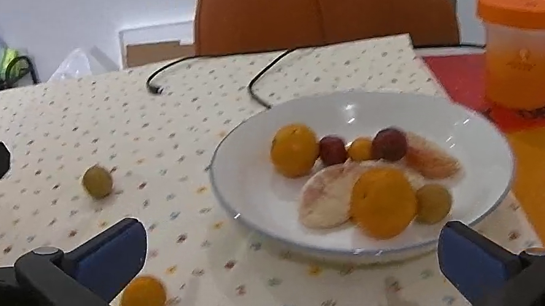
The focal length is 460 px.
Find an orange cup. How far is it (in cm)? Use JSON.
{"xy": [523, 25], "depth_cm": 37.6}
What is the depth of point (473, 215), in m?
0.233
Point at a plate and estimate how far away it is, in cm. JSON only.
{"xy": [254, 194], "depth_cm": 30.7}
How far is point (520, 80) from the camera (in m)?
0.408
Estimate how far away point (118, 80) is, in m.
0.593
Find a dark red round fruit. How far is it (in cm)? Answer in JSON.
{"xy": [391, 141], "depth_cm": 31.1}
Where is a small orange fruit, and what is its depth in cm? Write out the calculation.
Position in the image: (384, 197)
Edge pixels: (359, 177), (407, 226)
Size in pixels = √((407 − 359)² + (226 − 177)²) = 69 px
Physical size ≈ 4.1 cm
Distance = focal length × physical size ÷ size in pixels = 460 × 4.1 ÷ 69 = 27.3 cm
